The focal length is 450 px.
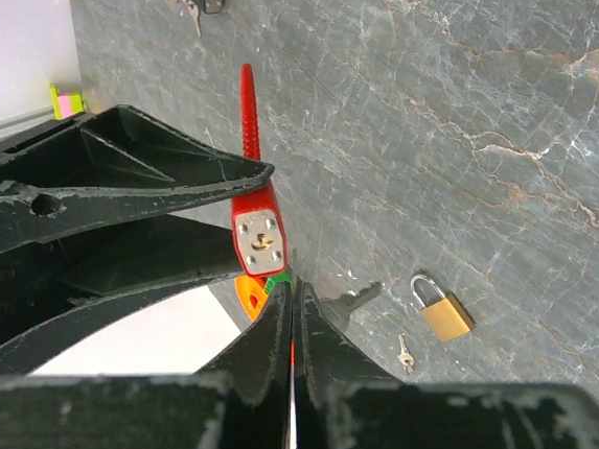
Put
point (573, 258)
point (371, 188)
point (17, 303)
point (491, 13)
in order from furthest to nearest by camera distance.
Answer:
1. point (371, 188)
2. point (573, 258)
3. point (491, 13)
4. point (17, 303)

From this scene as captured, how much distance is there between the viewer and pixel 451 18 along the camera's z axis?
255 millimetres

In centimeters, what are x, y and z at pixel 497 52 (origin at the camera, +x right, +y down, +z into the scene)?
(10.7, -9.3, 24.4)

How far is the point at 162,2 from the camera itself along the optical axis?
1.568 ft

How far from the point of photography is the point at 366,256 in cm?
41.0

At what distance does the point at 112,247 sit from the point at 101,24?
536 millimetres

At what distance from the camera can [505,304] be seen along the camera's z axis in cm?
31.5

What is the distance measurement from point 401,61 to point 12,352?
262 millimetres

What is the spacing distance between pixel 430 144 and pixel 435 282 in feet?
0.367

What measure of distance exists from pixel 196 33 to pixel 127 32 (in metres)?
0.173

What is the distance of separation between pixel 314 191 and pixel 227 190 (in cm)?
26.1

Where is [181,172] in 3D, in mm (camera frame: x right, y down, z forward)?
(-47, -20, 179)

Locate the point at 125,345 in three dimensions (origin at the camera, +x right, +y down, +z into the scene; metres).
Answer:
(-0.279, 0.194, 0.722)

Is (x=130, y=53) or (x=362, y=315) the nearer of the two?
(x=362, y=315)

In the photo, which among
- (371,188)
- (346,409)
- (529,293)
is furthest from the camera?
(371,188)

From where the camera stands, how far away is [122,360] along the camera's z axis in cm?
70.9

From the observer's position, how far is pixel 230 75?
0.443m

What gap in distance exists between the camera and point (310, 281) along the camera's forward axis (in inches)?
19.94

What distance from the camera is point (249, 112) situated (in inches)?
8.36

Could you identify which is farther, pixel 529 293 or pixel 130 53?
pixel 130 53

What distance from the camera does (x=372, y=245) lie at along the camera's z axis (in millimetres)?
397

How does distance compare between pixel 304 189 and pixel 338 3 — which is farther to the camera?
pixel 304 189

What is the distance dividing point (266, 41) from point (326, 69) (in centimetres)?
7.1
